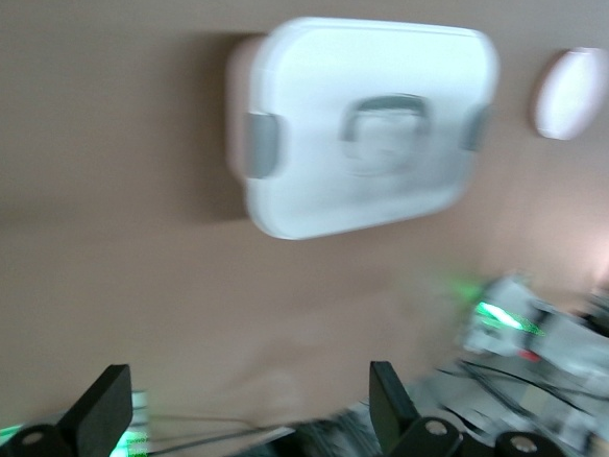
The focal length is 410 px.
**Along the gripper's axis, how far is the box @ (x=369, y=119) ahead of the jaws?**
12.4 in forward.

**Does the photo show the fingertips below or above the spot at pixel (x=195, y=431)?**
In the photo, the fingertips are above the spot at pixel (x=195, y=431).

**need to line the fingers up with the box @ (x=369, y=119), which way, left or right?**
Looks like right.

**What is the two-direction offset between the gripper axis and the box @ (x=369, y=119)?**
Shift 4.5 in right and 5.8 in up.

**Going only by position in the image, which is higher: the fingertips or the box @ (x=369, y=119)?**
The box @ (x=369, y=119) is higher in the image.

